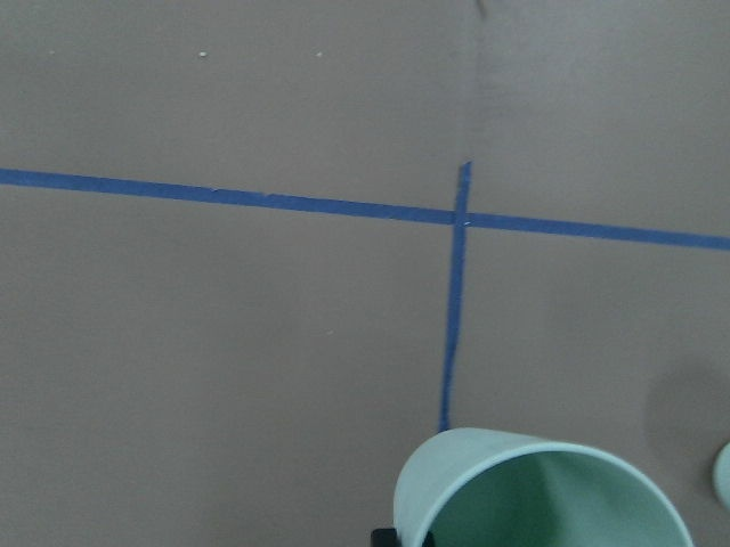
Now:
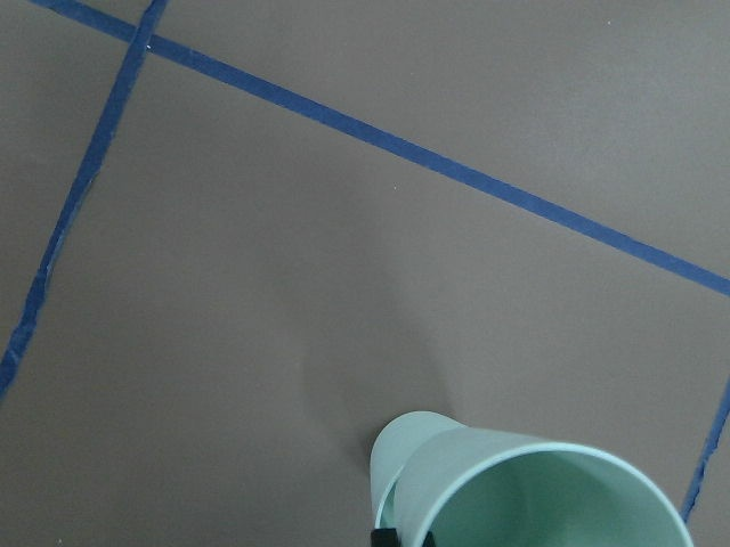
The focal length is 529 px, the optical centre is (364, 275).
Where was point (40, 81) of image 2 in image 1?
[403, 278]
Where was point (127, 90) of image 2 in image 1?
[464, 265]
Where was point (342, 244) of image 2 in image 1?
[646, 328]
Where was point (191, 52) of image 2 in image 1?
[498, 223]
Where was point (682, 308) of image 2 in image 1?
out of view
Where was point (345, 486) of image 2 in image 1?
[709, 513]
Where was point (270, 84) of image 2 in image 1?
[559, 228]
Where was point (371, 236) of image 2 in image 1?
[663, 316]
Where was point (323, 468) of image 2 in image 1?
[689, 505]
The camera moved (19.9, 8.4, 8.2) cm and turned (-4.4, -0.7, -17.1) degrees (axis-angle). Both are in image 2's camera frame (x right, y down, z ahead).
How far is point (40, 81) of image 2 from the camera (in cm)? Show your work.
In image 1: (403, 278)
Lens distortion: small
Without the rotation = (403, 278) rotated by (4.4, 0.7, 17.1) degrees = (413, 250)
Disparity in x = 413 - 40 = 373 px
Pixels from centre = 413 - 364 = 49 px
Depth = (focal length · move right - pixels from centre · move ahead) / disparity = (529 · 19.9 - 49 · 8.2) / 373 = (10527.1 - 401.8) / 373 = 10125.3 / 373 = 27.1 cm
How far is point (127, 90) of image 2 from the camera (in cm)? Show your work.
In image 1: (464, 265)
Lens distortion: small
Without the rotation = (464, 265) rotated by (4.4, 0.7, 17.1) degrees = (475, 256)
Disparity in x = 475 - 127 = 348 px
Pixels from centre = 475 - 364 = 111 px
Depth = (focal length · move right - pixels from centre · move ahead) / disparity = (529 · 19.9 - 111 · 8.2) / 348 = (10527.1 - 910.2) / 348 = 9616.9 / 348 = 27.6 cm
